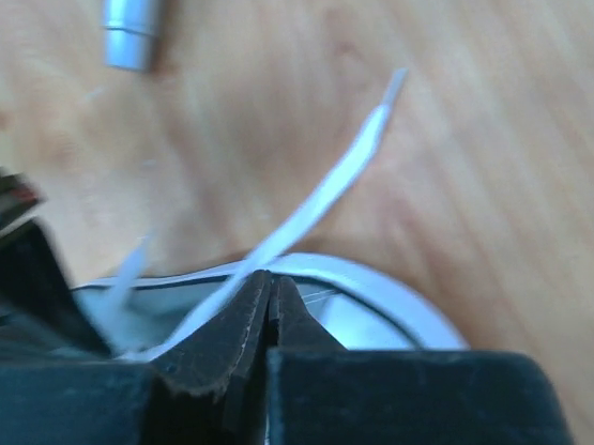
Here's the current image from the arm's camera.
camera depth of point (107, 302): 0.273 meters
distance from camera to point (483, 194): 0.202 meters
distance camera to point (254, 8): 0.250 meters
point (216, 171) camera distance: 0.265 meters
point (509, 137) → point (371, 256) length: 0.081 meters
